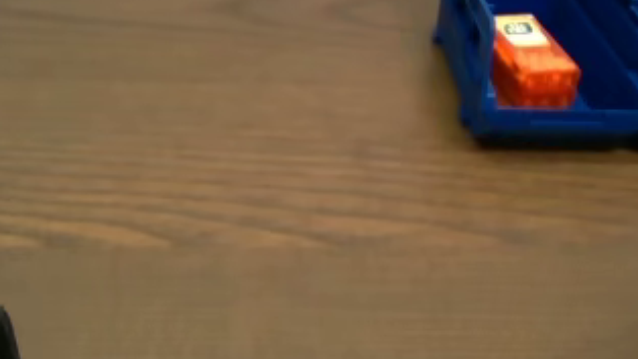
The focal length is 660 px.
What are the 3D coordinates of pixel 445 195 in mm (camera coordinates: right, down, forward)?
(68, 8, 354)

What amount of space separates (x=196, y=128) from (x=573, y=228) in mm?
216

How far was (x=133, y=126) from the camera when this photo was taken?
388 mm

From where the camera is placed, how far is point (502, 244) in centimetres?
33.0

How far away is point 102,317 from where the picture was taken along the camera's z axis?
0.945 feet

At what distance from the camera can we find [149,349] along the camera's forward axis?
0.909 ft

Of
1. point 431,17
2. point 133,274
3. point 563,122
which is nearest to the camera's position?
point 133,274

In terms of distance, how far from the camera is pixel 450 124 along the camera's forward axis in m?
0.40

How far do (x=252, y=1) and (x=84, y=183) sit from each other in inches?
9.20

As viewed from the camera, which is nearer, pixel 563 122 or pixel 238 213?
pixel 238 213

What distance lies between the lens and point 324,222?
0.34 metres

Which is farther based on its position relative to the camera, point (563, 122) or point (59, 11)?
point (59, 11)

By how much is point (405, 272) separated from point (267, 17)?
10.32 inches

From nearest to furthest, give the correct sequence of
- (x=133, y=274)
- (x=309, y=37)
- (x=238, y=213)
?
(x=133, y=274) < (x=238, y=213) < (x=309, y=37)

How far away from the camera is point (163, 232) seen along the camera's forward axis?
1.071 ft

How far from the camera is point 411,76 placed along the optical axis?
0.44 meters

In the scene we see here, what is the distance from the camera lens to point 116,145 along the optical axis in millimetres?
374

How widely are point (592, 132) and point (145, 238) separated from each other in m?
0.25

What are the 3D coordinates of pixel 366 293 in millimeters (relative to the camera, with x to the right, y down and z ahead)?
(22, 50, 304)

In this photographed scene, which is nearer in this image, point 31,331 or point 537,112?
point 31,331

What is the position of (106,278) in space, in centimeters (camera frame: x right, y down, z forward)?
(-9.6, 4.4, 30.3)

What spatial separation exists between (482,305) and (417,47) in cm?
22.9

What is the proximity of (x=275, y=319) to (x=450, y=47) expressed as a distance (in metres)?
0.23
